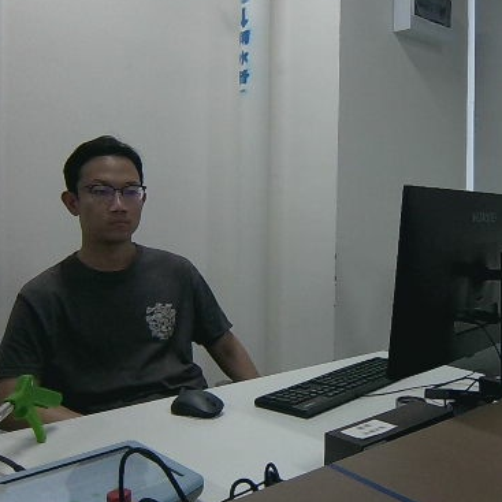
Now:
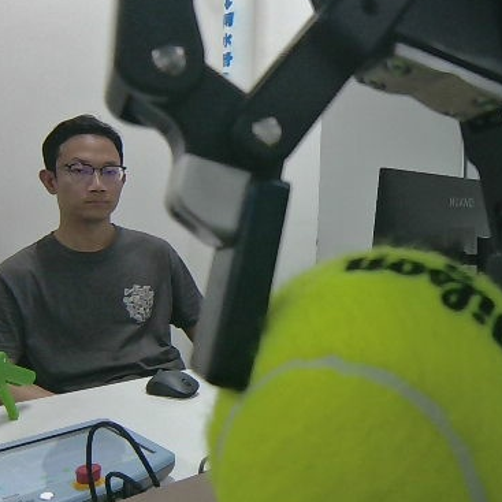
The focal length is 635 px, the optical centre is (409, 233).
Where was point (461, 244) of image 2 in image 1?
[484, 259]
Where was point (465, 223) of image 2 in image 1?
[488, 238]
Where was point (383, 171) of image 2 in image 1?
[406, 189]
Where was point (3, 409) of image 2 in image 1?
[30, 432]
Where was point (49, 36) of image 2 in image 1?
[69, 57]
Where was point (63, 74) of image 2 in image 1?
[83, 95]
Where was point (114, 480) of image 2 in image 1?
out of view
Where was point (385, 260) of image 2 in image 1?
moved
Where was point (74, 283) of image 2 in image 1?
[97, 303]
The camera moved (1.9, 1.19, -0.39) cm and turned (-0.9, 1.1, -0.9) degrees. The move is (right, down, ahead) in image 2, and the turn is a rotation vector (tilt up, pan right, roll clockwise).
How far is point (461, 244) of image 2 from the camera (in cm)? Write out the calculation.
In image 1: (484, 259)
Lens distortion: small
Corrected for the turn = (484, 259) rotated by (0.9, -1.1, 0.9) degrees = (471, 250)
Disparity in x = 471 - 461 = 10 px
Pixels from centre = 471 - 409 = 62 px
Depth = (focal length * move right - pixels from centre * move ahead) / disparity = (635 * 1.9 - 62 * (-0.39)) / 10 = (1206.5 - (-24.18)) / 10 = 1230.68 / 10 = 123.1 cm
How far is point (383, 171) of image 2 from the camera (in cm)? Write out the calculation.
In image 1: (406, 189)
Lens distortion: small
Corrected for the turn = (406, 189) rotated by (0.9, -1.1, 0.9) degrees = (395, 179)
Disparity in x = 395 - 383 = 12 px
Pixels from centre = 395 - 409 = -14 px
Depth = (focal length * move right - pixels from centre * move ahead) / disparity = (635 * 1.9 - (-14) * (-0.39)) / 12 = (1206.5 - 5.46) / 12 = 1201.04 / 12 = 100.1 cm
